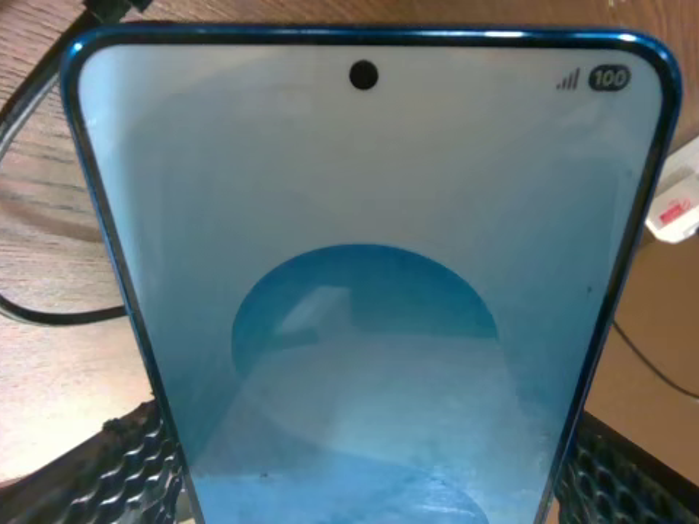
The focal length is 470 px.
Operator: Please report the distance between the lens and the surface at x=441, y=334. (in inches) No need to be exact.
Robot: 3 in
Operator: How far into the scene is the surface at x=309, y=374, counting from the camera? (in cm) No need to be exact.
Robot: 8 cm
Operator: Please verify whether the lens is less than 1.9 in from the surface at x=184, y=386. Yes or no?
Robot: No
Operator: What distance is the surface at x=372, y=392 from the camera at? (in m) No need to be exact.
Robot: 0.08 m
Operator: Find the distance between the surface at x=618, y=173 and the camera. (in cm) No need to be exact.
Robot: 6 cm
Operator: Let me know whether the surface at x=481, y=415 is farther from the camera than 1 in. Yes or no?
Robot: Yes
